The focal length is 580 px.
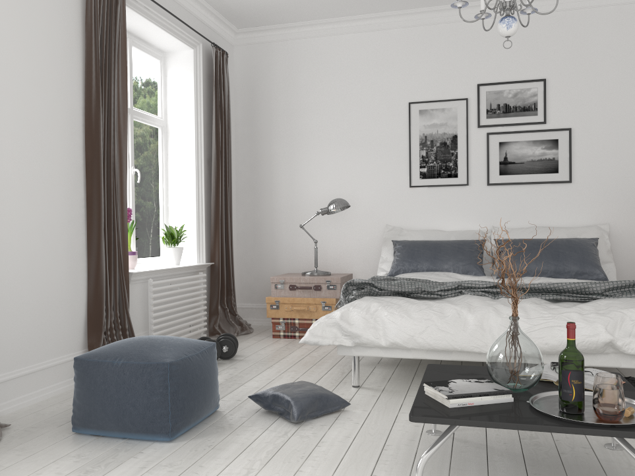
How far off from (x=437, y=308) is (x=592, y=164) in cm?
274

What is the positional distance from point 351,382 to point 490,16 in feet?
7.64

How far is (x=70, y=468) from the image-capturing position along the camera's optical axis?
7.65 feet

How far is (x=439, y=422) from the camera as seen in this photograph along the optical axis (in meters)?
1.93

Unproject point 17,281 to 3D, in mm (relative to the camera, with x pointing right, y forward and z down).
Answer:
(-1634, 3169, 239)

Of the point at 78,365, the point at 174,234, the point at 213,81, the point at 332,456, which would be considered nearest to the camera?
the point at 332,456

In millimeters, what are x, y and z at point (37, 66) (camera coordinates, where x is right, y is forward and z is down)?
(-1601, 3344, -984)

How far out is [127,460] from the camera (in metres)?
2.41

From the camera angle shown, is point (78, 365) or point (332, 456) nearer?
point (332, 456)

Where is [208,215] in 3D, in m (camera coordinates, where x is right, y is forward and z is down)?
(-1.02, 5.46, -0.21)

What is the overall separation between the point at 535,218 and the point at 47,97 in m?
4.08

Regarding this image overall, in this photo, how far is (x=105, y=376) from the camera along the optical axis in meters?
2.63

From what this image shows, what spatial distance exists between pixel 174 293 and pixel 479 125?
3125 millimetres

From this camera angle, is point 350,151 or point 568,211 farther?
point 350,151

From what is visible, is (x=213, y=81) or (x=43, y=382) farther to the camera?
(x=213, y=81)

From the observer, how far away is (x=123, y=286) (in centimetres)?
395

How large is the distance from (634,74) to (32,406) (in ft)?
17.3

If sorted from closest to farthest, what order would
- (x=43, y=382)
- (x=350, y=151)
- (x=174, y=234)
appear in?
(x=43, y=382) < (x=174, y=234) < (x=350, y=151)

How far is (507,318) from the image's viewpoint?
3200 millimetres

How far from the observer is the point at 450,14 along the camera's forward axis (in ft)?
18.0

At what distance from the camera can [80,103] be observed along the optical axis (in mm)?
3703

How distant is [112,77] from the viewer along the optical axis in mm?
3889

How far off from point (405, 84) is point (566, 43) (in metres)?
1.44
